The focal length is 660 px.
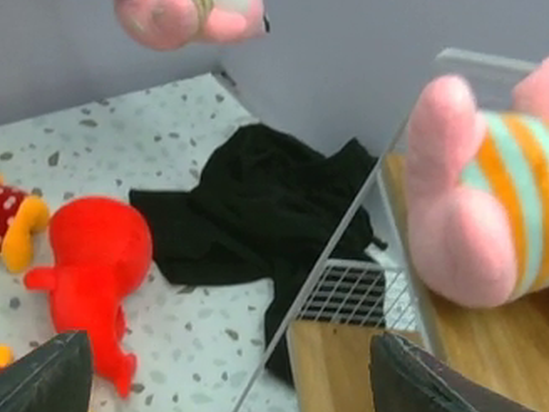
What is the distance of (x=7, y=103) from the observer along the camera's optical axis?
90.5cm

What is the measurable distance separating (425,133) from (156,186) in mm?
644

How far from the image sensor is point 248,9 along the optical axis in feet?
2.10

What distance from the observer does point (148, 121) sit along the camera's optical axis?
38.55 inches

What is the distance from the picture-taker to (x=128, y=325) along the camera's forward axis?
729mm

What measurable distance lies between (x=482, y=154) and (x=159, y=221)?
0.59m

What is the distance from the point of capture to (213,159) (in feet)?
3.11

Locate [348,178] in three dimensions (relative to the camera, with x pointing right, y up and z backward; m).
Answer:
(0.098, 0.035, -0.894)

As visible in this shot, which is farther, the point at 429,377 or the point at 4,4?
the point at 4,4

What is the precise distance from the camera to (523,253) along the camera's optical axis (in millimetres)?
266

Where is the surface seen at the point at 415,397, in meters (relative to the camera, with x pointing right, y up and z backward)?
(0.024, -0.032, -0.110)

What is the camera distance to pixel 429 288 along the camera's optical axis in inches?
12.16

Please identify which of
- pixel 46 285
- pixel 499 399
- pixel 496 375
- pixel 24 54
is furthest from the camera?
pixel 24 54

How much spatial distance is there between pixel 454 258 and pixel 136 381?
503mm

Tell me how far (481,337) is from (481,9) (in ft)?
1.81

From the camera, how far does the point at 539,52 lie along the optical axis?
0.72 metres

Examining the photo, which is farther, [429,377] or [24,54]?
[24,54]

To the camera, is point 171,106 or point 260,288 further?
point 171,106

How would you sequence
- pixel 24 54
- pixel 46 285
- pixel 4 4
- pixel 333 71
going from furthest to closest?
pixel 333 71, pixel 24 54, pixel 4 4, pixel 46 285

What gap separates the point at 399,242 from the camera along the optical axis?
0.34m

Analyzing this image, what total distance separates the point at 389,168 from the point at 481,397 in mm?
269

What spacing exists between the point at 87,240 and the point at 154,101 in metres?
0.39

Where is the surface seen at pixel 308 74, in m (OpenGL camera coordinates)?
(0.048, 0.190, -0.984)
